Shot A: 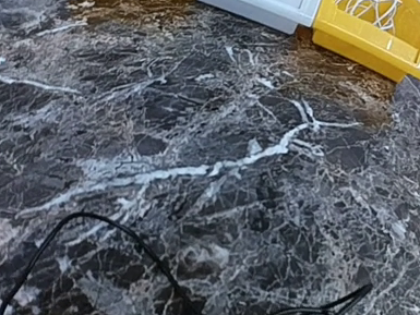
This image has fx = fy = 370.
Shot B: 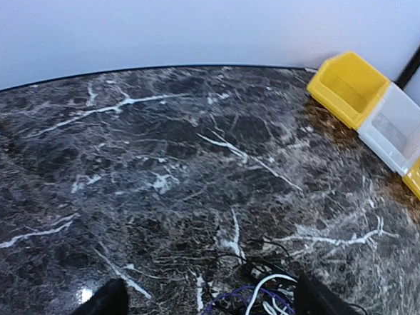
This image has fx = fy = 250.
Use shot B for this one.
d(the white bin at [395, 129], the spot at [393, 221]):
24 centimeters
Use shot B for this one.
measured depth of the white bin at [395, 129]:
44 centimeters
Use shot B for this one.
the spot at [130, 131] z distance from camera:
35 centimeters
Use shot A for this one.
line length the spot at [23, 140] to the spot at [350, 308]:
17 centimeters
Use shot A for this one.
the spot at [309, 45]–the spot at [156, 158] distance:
23 centimeters
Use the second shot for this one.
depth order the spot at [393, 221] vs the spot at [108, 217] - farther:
The spot at [393, 221]
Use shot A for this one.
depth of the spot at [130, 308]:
13 centimeters
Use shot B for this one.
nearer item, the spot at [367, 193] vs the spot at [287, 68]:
The spot at [367, 193]
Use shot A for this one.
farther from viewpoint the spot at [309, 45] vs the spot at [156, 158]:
The spot at [309, 45]
